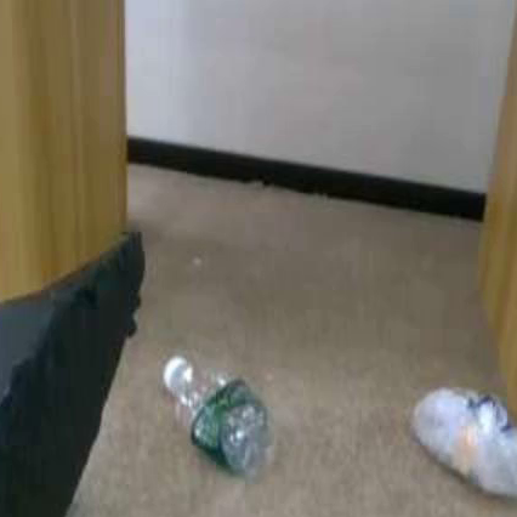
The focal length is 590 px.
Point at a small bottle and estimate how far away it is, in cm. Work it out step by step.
Location: (217, 408)
Edges: (168, 361), (266, 459)
Size in the image = √((266 − 168)² + (459 − 361)²) = 139 px
Physical size ≈ 15.7 cm
Distance = focal length × physical size / size in the image = 590 × 15.7 / 139 = 66.6 cm
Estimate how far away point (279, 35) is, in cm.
121.4
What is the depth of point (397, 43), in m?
1.20
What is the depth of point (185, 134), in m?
1.29
